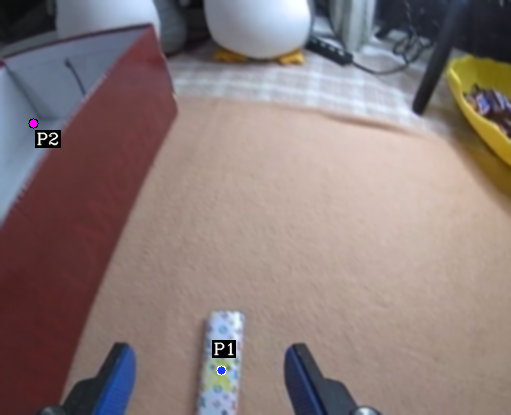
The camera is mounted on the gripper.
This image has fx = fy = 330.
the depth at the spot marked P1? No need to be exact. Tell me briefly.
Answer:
Roughly 0.17m.
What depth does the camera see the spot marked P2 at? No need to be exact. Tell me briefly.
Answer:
Roughly 0.33m from the viewpoint.
